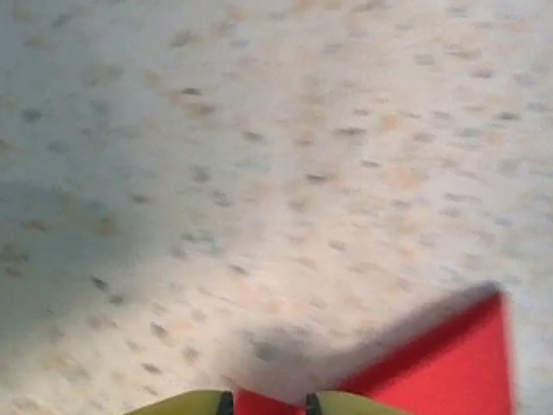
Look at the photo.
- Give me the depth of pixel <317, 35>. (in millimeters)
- 120 mm, roughly.
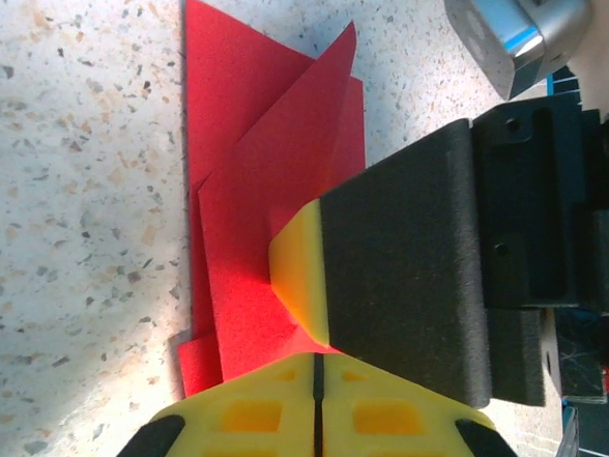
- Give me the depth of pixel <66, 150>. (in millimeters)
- 93 mm, roughly.
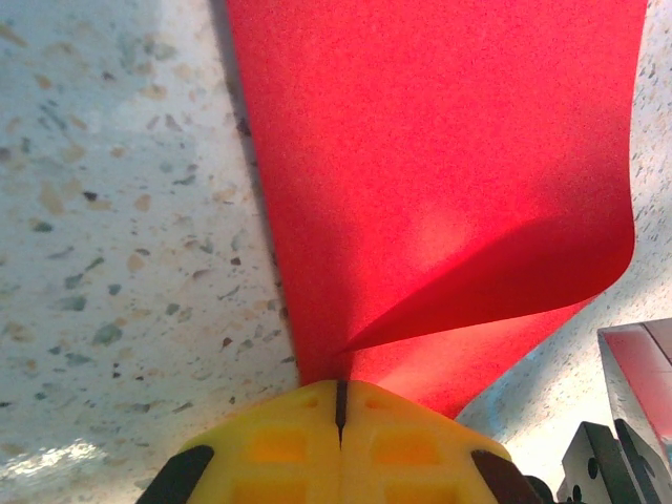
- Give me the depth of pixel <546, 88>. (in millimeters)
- 86 mm, roughly.
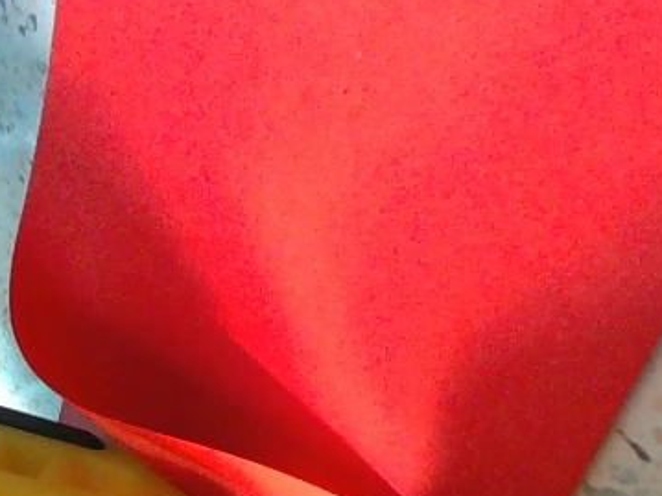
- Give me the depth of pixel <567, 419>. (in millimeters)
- 68 mm, roughly.
